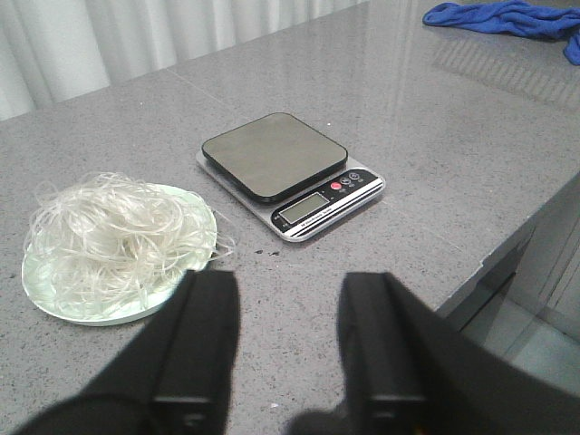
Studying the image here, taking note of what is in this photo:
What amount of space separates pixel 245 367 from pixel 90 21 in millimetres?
593

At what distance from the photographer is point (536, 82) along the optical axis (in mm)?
728

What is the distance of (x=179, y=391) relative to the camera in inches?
2.88

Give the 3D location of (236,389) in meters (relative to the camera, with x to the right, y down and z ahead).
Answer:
(-0.042, 0.148, 0.345)

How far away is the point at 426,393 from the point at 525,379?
16 millimetres

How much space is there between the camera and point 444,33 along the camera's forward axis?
906mm

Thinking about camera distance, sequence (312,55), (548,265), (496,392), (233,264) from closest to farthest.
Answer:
(496,392)
(233,264)
(312,55)
(548,265)

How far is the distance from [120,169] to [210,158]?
0.135 metres

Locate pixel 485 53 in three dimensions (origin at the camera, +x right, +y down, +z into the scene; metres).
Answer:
(0.358, -0.264, 0.825)

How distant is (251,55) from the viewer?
85.1 cm

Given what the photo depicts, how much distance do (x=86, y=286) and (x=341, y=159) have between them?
0.964ft

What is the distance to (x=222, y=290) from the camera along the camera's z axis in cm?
10.2

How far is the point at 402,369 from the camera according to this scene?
0.083 m

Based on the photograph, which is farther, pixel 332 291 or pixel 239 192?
pixel 239 192

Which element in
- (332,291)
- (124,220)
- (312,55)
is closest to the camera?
(124,220)

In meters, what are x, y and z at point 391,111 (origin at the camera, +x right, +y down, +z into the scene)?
(0.150, -0.128, 0.668)

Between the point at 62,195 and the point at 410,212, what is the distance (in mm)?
347

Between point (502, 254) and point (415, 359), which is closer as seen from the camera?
point (415, 359)

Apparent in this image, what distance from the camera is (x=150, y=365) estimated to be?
0.078 meters

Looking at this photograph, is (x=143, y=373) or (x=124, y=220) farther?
(x=124, y=220)

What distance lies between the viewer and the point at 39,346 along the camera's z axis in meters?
0.378

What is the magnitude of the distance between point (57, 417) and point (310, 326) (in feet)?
1.097

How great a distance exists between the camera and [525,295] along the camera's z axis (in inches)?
52.78
